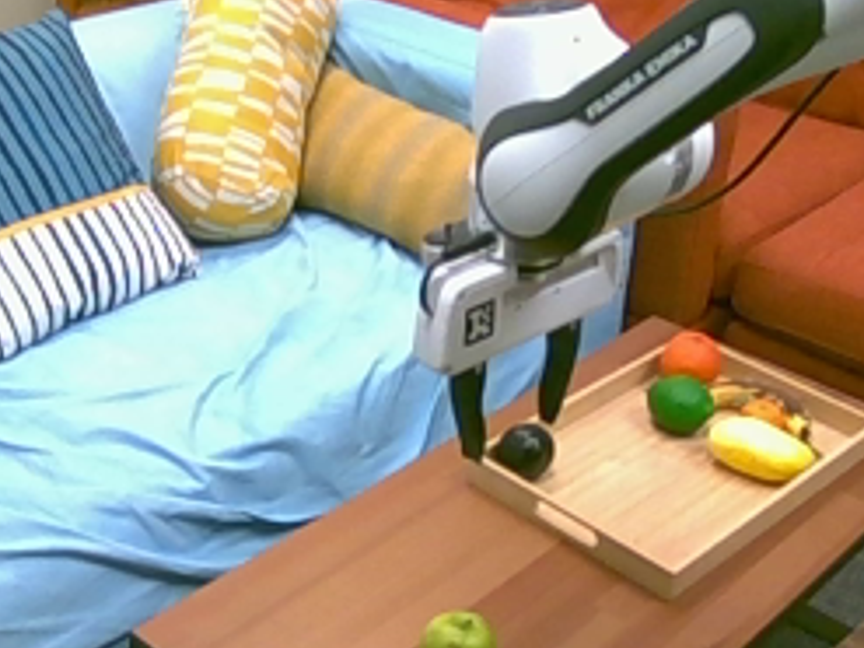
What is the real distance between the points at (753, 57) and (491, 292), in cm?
31.0
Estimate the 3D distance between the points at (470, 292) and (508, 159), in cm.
15.6
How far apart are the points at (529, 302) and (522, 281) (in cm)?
2.0
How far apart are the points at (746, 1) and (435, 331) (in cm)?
34.3
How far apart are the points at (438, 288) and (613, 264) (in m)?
0.18
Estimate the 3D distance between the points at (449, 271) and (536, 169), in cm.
16.2
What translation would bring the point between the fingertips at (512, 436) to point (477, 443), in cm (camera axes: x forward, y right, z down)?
-4.1, -3.1, 0.7
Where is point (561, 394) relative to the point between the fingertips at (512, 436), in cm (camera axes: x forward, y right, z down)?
0.3, 4.1, -3.5
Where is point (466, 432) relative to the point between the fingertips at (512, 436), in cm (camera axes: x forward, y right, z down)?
-3.8, -3.9, -0.2
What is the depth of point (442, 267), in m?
1.00
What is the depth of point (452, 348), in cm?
101.7
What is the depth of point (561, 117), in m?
0.84
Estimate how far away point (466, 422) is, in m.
1.10
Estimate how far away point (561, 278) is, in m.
1.08
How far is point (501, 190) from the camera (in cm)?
87.3
